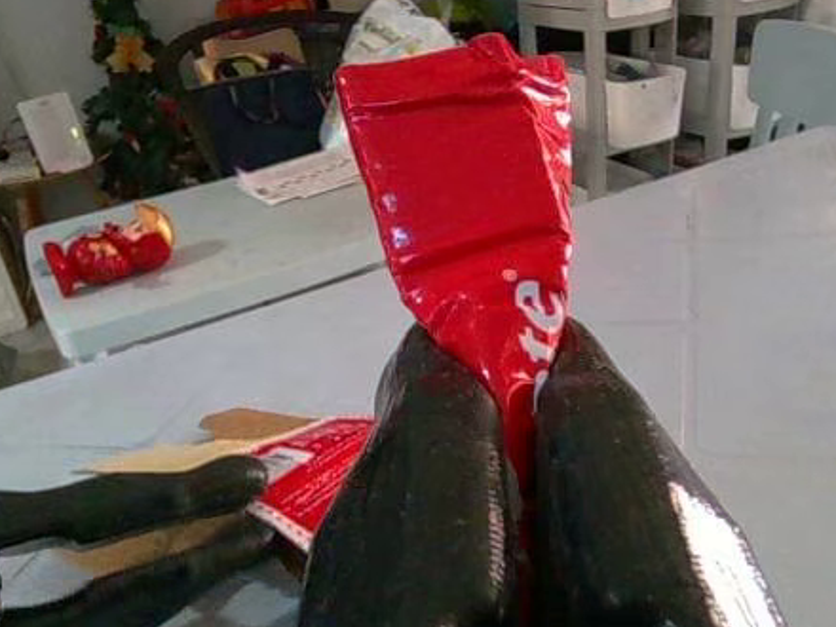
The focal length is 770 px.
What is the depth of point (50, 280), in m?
1.196
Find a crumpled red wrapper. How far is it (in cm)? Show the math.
Location: (466, 213)
Opposite edges: (394, 278), (572, 238)
Size in the image = √((572 - 394)² + (278 - 238)²) = 182 px
True size ≈ 2.1 cm
Depth = focal length · true size / size in the image = 770 · 2.1 / 182 = 8.9 cm
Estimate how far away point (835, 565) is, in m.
0.240
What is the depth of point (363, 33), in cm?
173.7
